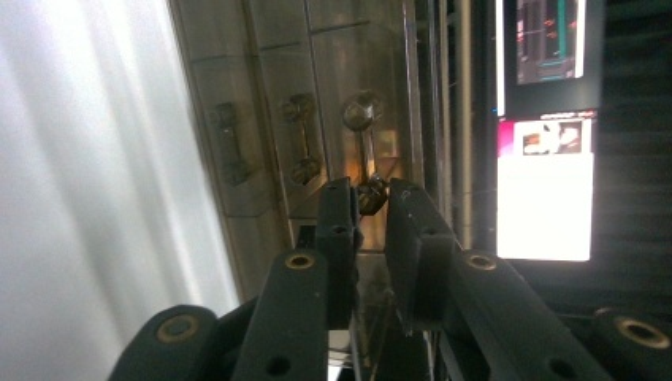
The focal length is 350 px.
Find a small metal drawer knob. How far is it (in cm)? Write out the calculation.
Pixel: (370, 192)
Endpoints: (361, 91), (368, 214)
Size in the image = √((368 − 361)² + (214 − 91)²) = 123 px
Physical size ≈ 3.9 cm
Depth = focal length × physical size / size in the image = 350 × 3.9 / 123 = 11.1 cm
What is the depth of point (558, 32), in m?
1.418
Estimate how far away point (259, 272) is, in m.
0.174
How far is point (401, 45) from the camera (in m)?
0.119
